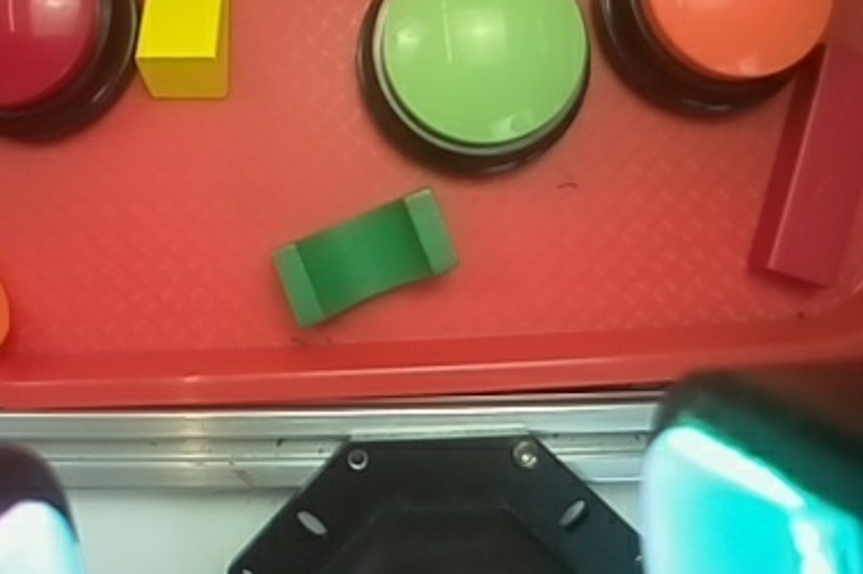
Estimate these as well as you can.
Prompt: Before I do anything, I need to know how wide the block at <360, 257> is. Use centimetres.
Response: 3.1 centimetres

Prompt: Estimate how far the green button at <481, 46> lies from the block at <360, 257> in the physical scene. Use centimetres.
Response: 8.7 centimetres

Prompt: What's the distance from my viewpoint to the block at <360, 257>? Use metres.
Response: 0.279 metres

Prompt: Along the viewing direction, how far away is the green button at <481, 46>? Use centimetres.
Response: 26.3 centimetres

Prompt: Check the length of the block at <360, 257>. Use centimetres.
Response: 6.0 centimetres

